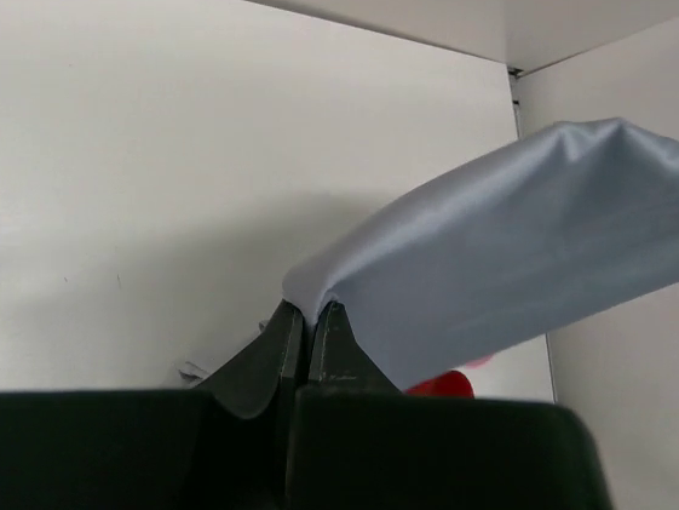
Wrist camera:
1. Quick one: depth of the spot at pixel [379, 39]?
~69.6 cm
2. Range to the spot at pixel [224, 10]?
~54.3 cm
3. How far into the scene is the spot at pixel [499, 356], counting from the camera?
~80.1 cm
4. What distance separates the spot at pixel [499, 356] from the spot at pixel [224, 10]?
~65.8 cm
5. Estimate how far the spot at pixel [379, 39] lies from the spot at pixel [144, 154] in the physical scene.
~40.0 cm
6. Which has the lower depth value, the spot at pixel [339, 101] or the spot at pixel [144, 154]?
the spot at pixel [144, 154]
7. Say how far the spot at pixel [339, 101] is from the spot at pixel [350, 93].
~2.5 cm
